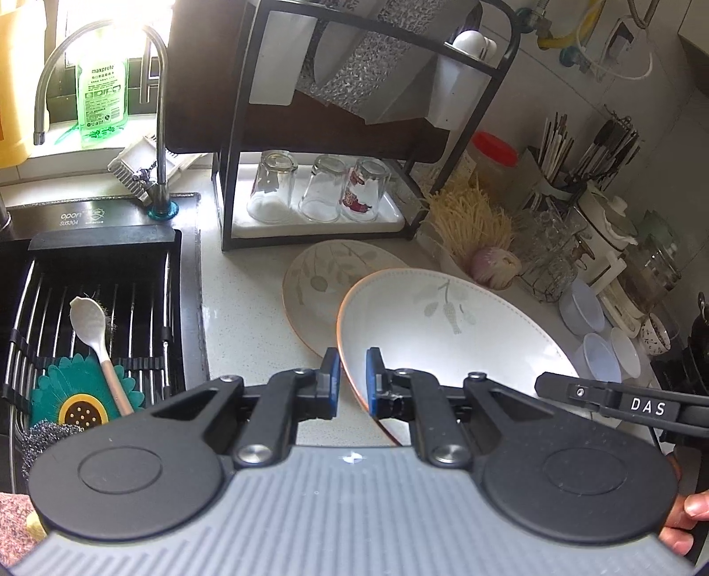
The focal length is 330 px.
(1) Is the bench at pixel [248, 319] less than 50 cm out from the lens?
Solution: yes
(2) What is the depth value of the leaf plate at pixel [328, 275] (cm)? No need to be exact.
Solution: 41 cm
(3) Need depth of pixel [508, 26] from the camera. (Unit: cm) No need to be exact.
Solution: 40 cm
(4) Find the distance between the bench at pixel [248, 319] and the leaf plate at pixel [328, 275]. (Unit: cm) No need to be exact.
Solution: 12 cm
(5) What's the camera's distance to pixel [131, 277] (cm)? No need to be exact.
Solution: 38 cm
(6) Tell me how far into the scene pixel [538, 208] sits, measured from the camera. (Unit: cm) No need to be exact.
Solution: 56 cm
